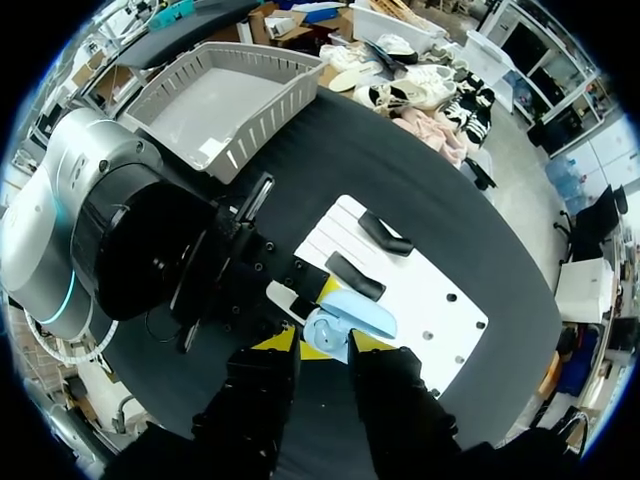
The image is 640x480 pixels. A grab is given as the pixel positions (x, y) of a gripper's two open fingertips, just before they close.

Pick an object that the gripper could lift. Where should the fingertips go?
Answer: [[370, 250], [390, 224]]

